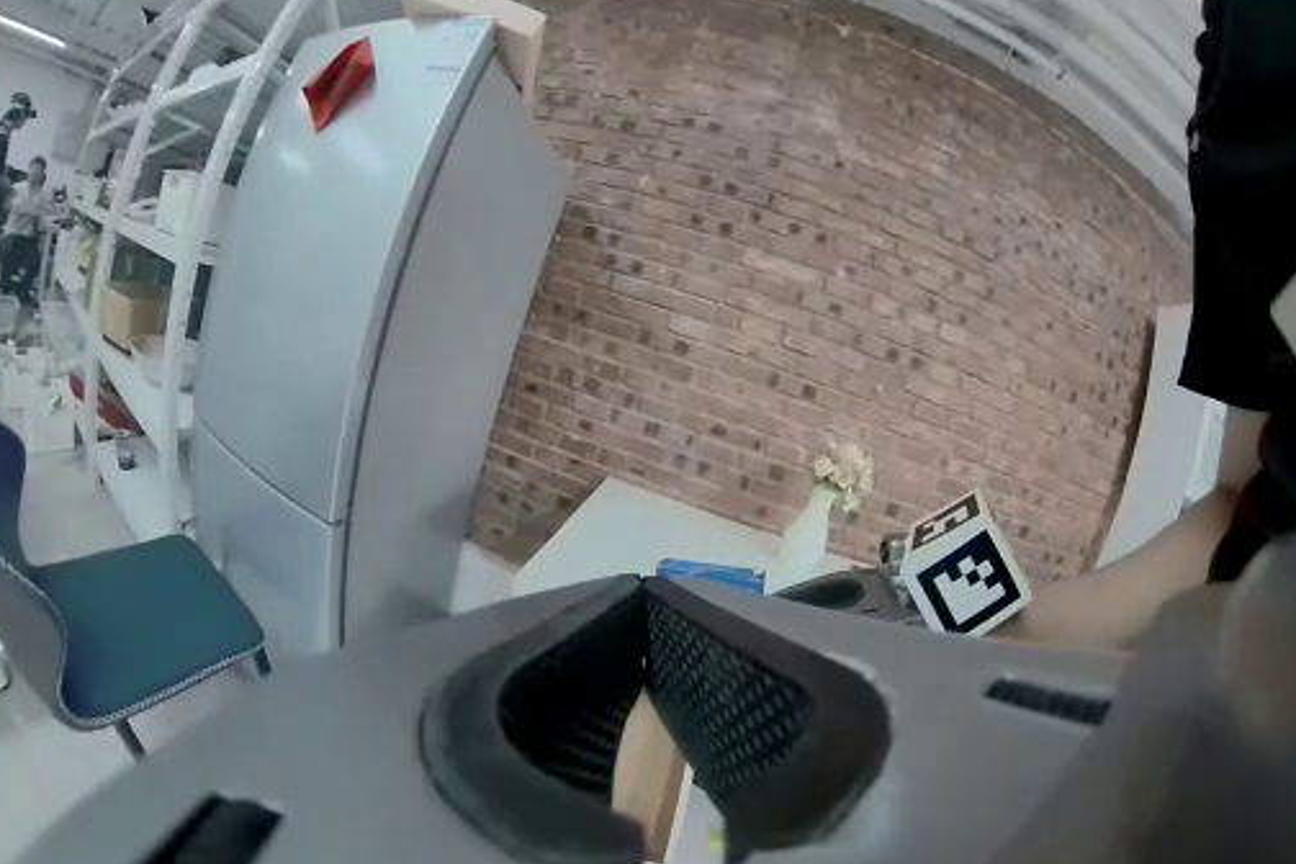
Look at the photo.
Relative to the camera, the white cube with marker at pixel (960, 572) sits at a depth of 174 mm.
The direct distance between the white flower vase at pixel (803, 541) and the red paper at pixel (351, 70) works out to 1261 mm.
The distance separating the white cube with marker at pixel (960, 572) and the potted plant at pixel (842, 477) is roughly 614 mm.
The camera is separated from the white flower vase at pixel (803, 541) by 799 mm.
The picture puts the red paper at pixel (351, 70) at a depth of 444 mm.
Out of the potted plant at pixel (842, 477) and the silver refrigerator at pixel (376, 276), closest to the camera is the silver refrigerator.
